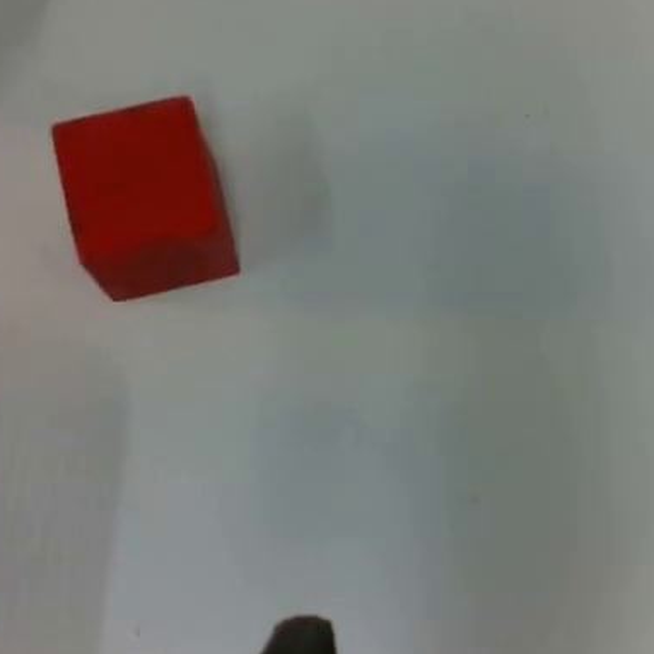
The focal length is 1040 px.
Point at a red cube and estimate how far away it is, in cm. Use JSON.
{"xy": [137, 168], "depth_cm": 34.6}
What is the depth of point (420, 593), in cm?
36.5
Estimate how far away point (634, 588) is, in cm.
36.4
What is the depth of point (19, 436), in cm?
37.8
